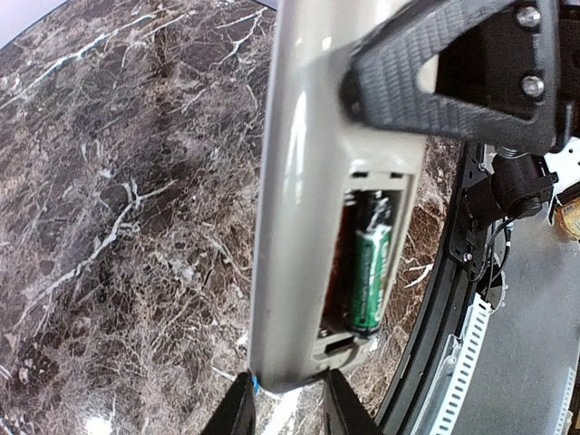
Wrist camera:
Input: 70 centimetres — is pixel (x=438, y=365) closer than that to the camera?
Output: yes
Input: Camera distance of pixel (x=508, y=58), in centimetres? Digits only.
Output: 6.7
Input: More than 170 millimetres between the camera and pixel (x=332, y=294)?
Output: no
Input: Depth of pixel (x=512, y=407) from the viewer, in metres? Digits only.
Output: 0.322
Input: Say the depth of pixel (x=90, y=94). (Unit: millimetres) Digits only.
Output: 311
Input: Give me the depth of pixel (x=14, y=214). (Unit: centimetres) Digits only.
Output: 24.3
